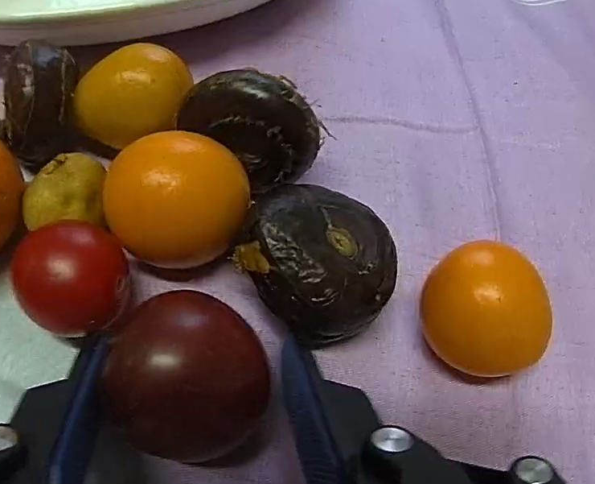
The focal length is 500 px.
* **the surface at 406,260 vs the single orange fruit at 486,308 farther:** surface at 406,260
* **the surface at 437,329 vs the dark purple tomato at 186,377 farther:** surface at 437,329
* **nearer the camera, the surface at 359,266 or the surface at 262,26:** surface at 359,266
* **direct distance the dark purple tomato at 186,377–the surface at 406,260 (centimetres):** 8.4
* **the red tomato at 70,278 / the single orange fruit at 486,308 distance (centimetres):** 10.2
* **distance camera to the red tomato at 70,278 (centimetres):** 10.9
* **depth reading for the surface at 168,179 (centimetres):** 11.6
* **the surface at 502,240 / the surface at 28,45 distance (centimetres):** 17.3
